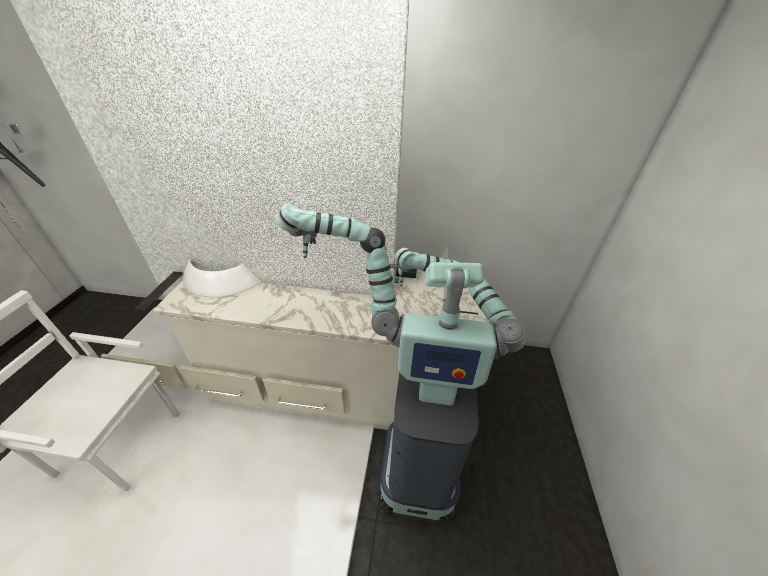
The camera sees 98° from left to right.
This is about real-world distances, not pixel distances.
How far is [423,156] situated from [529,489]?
2.00 metres

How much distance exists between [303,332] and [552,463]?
169.2cm

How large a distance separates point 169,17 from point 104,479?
228.5cm

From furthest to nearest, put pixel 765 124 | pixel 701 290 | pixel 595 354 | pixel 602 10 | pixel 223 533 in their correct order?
pixel 595 354 → pixel 223 533 → pixel 602 10 → pixel 701 290 → pixel 765 124

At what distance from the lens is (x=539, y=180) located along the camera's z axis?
1.91m

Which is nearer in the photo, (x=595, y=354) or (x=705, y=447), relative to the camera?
(x=705, y=447)

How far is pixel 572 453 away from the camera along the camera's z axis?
2.08 m

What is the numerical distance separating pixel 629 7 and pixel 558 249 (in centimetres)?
120.5

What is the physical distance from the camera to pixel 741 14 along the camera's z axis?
1.30m

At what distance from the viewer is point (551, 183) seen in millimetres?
1914

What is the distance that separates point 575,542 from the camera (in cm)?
172.4

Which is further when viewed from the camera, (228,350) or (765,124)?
(228,350)

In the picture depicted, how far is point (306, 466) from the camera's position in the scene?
6.398 ft

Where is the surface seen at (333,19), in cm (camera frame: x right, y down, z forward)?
(-16.7, -88.9, 110.7)

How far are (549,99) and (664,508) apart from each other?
1910 mm

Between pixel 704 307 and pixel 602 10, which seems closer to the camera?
pixel 704 307

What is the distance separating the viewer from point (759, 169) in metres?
1.16

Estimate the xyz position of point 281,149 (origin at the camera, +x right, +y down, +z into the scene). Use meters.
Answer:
(-0.432, -0.583, 1.408)

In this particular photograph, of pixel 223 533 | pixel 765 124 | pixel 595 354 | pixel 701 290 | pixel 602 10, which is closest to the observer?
pixel 765 124

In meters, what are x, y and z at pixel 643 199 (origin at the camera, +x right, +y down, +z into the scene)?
(1.367, -0.466, 1.762)

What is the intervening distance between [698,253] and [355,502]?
78.62 inches

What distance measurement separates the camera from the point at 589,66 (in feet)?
5.11

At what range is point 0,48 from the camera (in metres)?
1.89
